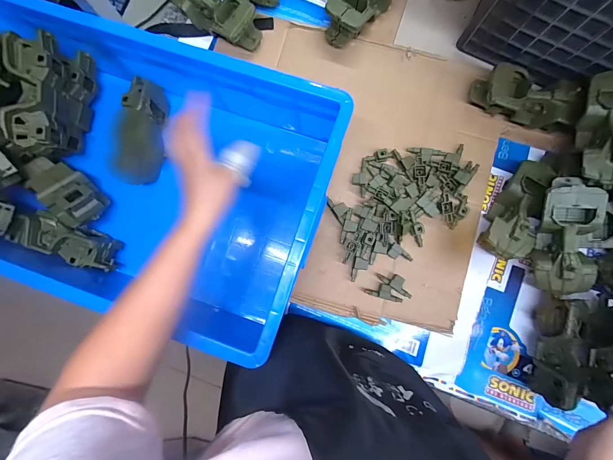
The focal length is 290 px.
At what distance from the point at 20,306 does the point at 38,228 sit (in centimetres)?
121.4

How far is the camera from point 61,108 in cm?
48.4

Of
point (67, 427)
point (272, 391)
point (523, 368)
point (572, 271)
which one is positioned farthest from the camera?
point (523, 368)

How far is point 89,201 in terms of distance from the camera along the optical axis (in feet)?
1.610

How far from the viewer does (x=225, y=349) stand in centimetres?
38.0

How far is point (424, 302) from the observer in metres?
0.524

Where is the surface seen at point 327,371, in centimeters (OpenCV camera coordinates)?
(2.2, 14.5, 29.8)

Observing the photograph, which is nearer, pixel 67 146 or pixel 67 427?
pixel 67 427

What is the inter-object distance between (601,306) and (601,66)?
39.0 centimetres

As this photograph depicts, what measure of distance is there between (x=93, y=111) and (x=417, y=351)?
765 mm

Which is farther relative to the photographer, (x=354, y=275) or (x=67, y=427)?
(x=354, y=275)

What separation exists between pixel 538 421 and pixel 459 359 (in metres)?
0.162

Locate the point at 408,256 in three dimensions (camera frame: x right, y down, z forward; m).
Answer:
(0.185, 0.048, 0.526)

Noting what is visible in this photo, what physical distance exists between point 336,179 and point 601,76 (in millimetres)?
438

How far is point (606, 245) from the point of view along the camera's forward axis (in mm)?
479

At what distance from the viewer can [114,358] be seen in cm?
28.4

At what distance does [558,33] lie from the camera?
0.458 meters

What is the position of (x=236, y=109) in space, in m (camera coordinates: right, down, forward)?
(-0.125, -0.215, 0.521)

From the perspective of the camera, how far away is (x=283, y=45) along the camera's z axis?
58.3cm

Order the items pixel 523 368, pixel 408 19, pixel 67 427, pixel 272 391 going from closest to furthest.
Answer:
1. pixel 67 427
2. pixel 272 391
3. pixel 523 368
4. pixel 408 19

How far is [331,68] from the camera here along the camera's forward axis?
576 millimetres

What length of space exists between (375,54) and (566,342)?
1.988 feet
